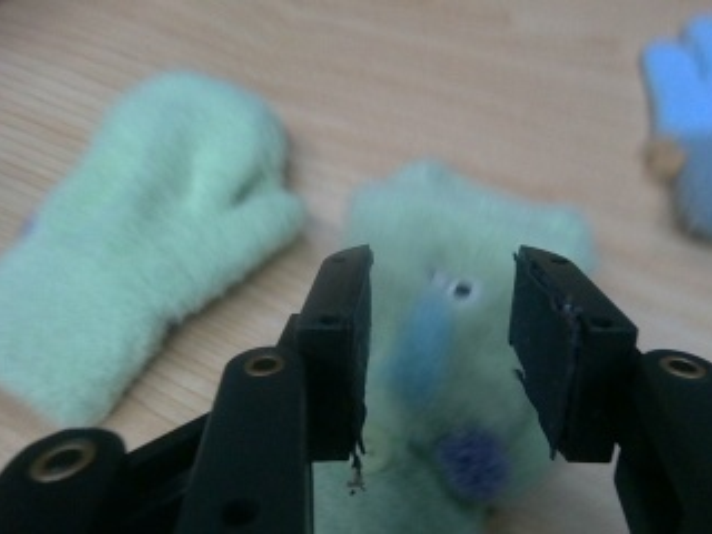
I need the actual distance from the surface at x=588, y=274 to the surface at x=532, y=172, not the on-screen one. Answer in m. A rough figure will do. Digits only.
0.05

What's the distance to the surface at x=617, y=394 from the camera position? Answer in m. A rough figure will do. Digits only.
0.07

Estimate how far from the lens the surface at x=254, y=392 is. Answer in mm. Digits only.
64

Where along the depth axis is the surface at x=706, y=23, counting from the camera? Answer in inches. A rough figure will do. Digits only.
8

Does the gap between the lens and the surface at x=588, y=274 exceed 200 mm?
No

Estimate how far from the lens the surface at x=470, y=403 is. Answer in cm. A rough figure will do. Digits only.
11

